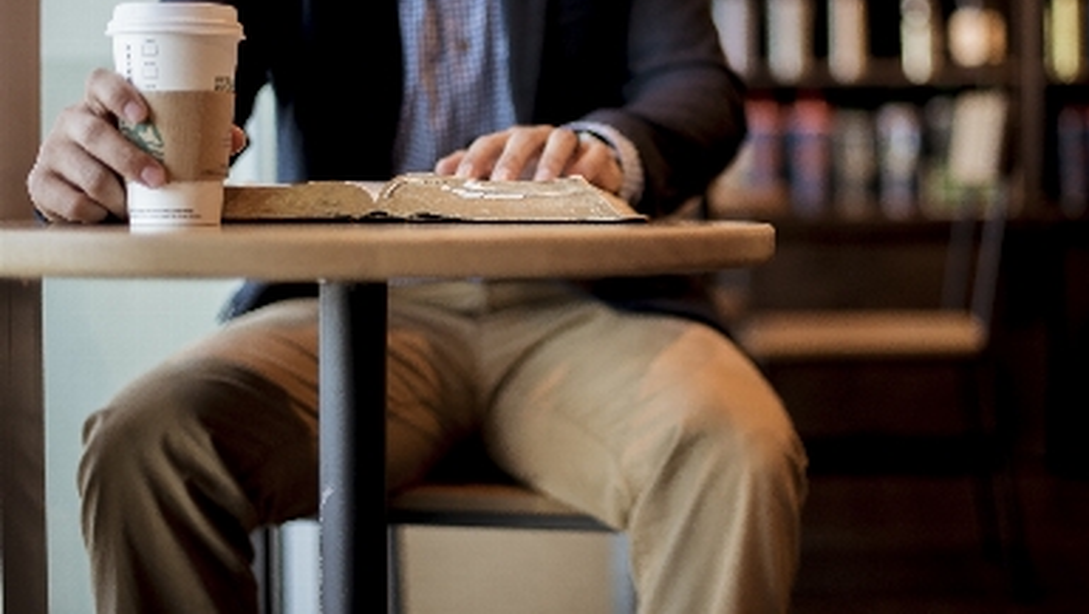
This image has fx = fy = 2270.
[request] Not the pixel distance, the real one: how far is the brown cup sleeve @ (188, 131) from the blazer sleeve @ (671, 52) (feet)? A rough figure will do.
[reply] 2
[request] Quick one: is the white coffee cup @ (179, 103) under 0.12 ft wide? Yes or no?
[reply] no
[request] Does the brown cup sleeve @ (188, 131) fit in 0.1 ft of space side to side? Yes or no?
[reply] no
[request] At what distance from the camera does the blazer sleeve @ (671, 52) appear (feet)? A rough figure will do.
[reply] 7
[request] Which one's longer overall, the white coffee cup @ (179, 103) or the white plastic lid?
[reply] white coffee cup
